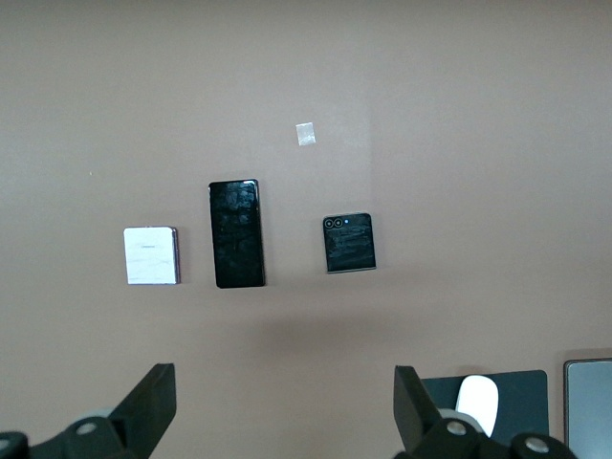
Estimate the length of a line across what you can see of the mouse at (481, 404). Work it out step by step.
Real size ≈ 5.9 cm
Edges: (458, 400), (497, 408)
Size in the image = √((497 - 458)² + (408 - 400)²) = 40 px
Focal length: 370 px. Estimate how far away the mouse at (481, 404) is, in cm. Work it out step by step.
Depth = focal length × real size / size in the image = 370 × 5.9 / 40 = 54.6 cm
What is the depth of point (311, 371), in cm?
56.4
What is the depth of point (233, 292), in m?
0.557
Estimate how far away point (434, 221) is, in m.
0.538
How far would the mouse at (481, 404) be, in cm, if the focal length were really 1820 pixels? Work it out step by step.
Depth = focal length × real size / size in the image = 1820 × 5.9 / 40 = 268.4 cm
